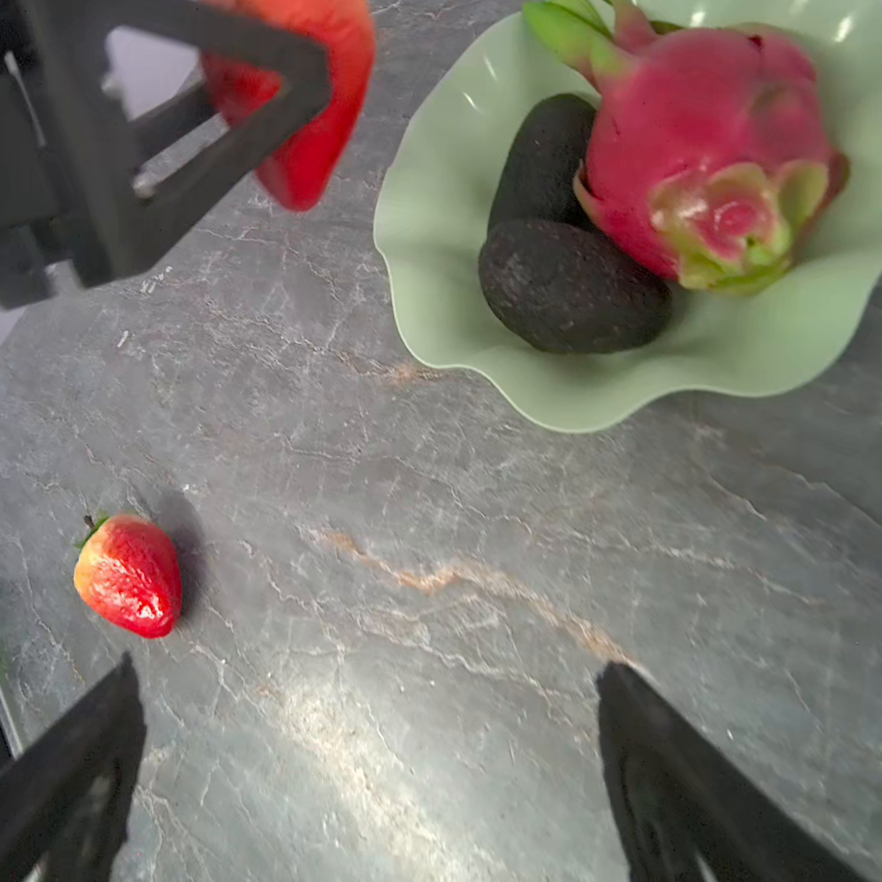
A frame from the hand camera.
> Looking from the bottom of the picture upward, is the redder strawberry located at (128, 580) seen later than the magenta dragon fruit located at (713, 171)?
no
> Seen from the camera, does reaching the redder strawberry located at (128, 580) from its right put the hand between the magenta dragon fruit located at (713, 171) and the redder strawberry located at (128, 580)?
yes
> If this photo were flipped horizontally, which side would the pale green fruit bowl located at (760, 345) be on, right or left?
left
> Taking x to grow rightward, would the offset dx = x_centre - x_object for the pale green fruit bowl located at (760, 345) be positive or negative?
negative
> If you subtract the horizontal image position of the magenta dragon fruit located at (713, 171) from that of the redder strawberry located at (128, 580), measured from the left edge, is the result positive?
no
> If a background remover erased everything farther away than the nearer of the redder strawberry located at (128, 580) and the magenta dragon fruit located at (713, 171), would the redder strawberry located at (128, 580) survive?
no
